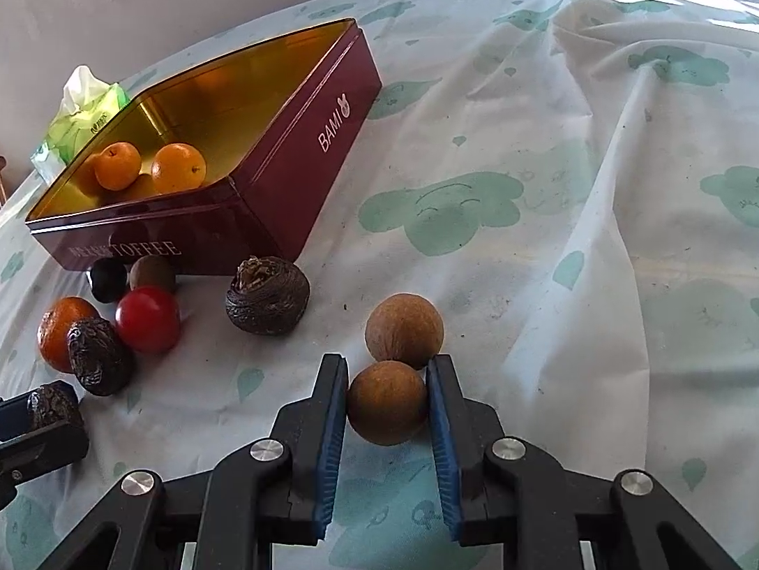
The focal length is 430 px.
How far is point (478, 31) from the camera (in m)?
0.305
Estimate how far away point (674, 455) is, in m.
0.088
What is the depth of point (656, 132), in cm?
17.0
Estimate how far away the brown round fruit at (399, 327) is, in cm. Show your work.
Actual size ≈ 2.4 cm
Edge pixels: (367, 321), (443, 337)
Apparent size = √((443 - 367)² + (337 - 321)²) = 78 px
Distance = focal length × actual size / apparent size = 430 × 2.4 / 78 = 13.2 cm
